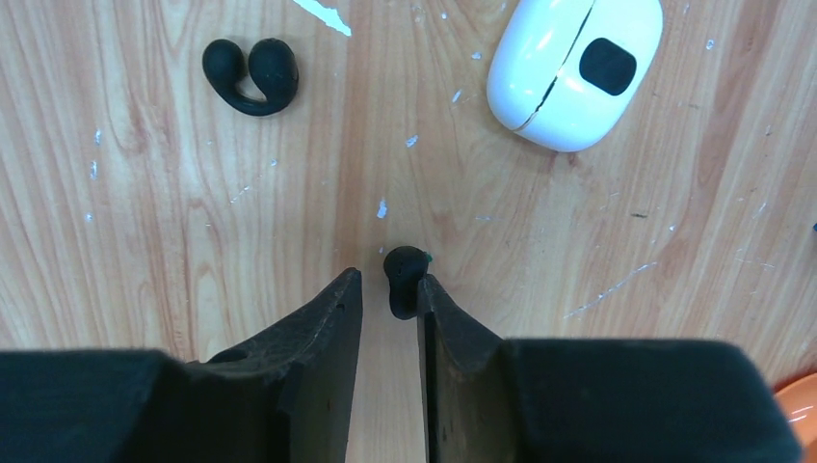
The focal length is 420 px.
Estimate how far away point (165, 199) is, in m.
0.138
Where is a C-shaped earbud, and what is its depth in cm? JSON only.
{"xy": [250, 71], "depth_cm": 11.8}
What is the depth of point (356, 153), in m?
0.141
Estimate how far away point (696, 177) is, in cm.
16.3
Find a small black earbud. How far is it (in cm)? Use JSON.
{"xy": [404, 275], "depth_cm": 14.8}
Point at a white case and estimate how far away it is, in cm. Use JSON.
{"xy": [576, 71], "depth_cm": 11.8}
